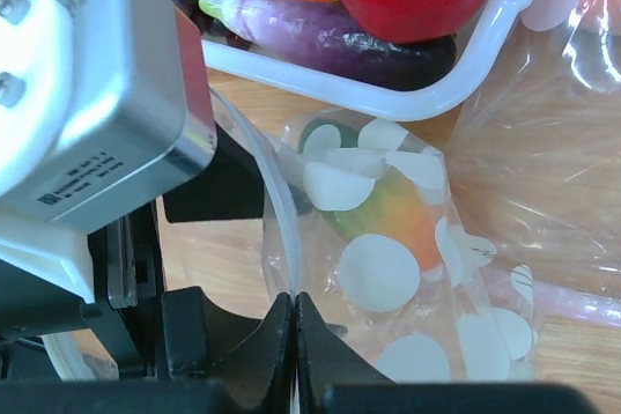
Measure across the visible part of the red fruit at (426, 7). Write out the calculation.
Physical span ≈ 5.8 cm
Edges: (346, 7), (479, 7)
Apparent span = 479 − 346 = 133 px
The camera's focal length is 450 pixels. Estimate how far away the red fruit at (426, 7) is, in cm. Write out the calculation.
Distance = focal length × physical span / apparent span = 450 × 5.8 / 133 = 19.6 cm
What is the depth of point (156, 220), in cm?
17.0
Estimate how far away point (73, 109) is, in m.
0.08
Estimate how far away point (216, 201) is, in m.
0.22
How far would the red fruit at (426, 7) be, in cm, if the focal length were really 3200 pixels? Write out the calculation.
Distance = focal length × physical span / apparent span = 3200 × 5.8 / 133 = 139.5 cm
